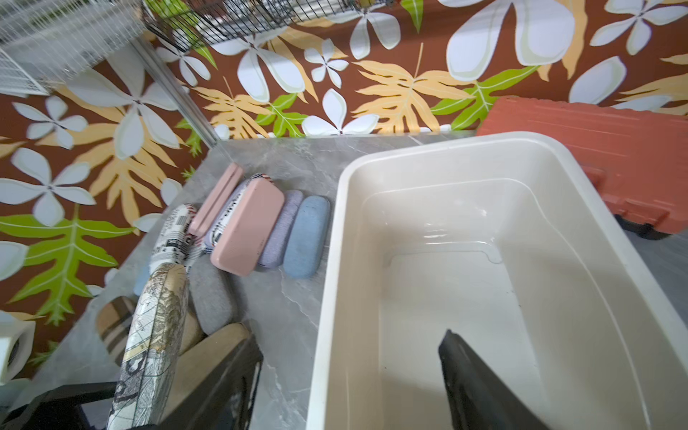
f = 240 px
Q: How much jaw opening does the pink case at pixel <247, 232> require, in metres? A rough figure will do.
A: Somewhere near 0.07m.
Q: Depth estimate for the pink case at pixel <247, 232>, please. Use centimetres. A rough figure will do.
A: 42cm.
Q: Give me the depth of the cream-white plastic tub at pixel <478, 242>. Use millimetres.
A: 370mm or so.
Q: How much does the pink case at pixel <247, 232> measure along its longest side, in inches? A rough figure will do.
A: I'd say 6in.
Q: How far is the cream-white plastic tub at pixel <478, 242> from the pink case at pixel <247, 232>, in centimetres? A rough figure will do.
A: roughly 38cm
